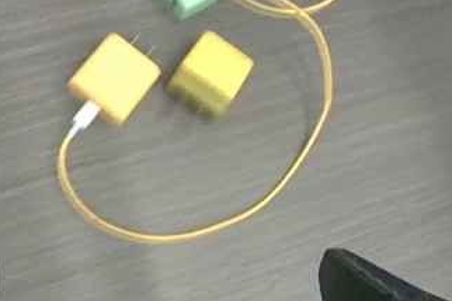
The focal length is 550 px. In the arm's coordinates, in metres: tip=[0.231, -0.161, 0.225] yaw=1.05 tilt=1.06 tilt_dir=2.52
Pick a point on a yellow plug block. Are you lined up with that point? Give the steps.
Yellow plug block: pixel (120, 73)
Spot straight below the gripper: (105, 276)
Error right in the image ≈ 0.004 m
Error up in the image ≈ 0.126 m
Image right, in the arm's axes = (cos(yaw), sin(yaw)) = (cos(1.05), sin(1.05)) = (0.498, 0.867)
Image up, in the arm's axes = (-sin(yaw), cos(yaw)) = (-0.867, 0.498)
Move = error right · image right + error up · image up = 0.004 · (0.498, 0.867) + 0.126 · (-0.867, 0.498) = (-0.107, 0.066) m
New position = tip + move = (0.231, -0.161) + (-0.107, 0.066) = (0.124, -0.095) m
Length of the move = √((-0.107)² + 0.066²) = 0.126 m
Lined up (within 0.02 m)? 0.126 ≥ 0.02, so no
